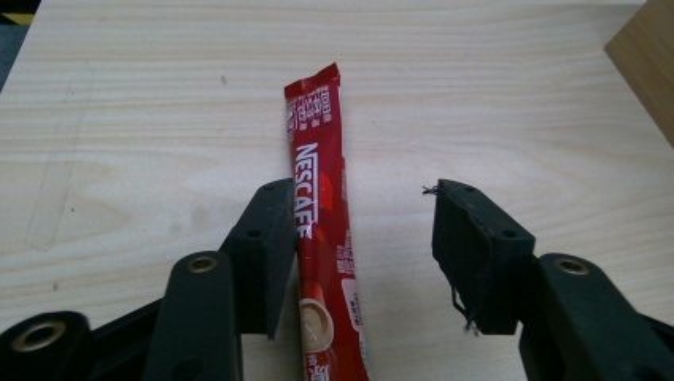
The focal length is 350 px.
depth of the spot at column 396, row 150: 6 in
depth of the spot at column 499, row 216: 3 in
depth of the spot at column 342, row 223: 4 in
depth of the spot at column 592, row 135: 6 in
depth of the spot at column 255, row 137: 6 in
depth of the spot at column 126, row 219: 5 in
